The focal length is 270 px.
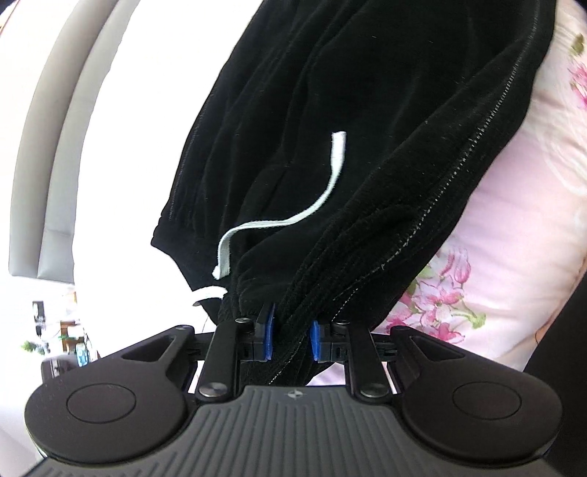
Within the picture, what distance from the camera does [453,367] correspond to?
61 mm

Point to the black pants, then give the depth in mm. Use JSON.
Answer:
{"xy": [367, 147], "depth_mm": 204}

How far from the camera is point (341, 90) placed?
0.211m

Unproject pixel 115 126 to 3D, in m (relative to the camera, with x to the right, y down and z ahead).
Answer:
(-0.525, -0.335, 0.601)

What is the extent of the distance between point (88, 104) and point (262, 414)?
4.263 ft

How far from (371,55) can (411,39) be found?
0.134 feet

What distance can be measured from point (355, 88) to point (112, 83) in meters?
0.862

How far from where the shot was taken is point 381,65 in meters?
0.189

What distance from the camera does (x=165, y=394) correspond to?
5.3 centimetres

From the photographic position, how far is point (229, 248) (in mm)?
282

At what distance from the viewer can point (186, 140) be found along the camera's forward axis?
1.214 feet

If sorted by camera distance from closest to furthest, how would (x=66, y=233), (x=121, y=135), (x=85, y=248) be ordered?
(x=121, y=135) → (x=85, y=248) → (x=66, y=233)

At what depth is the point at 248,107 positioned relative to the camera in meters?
0.275

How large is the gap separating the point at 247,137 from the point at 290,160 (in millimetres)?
62

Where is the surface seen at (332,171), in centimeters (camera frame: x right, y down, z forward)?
(3.1, -6.0, 22.4)

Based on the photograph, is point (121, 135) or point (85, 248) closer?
point (121, 135)

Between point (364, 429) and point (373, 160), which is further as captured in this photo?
point (373, 160)

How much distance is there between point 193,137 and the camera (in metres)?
0.346

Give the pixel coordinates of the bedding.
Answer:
(514,220)
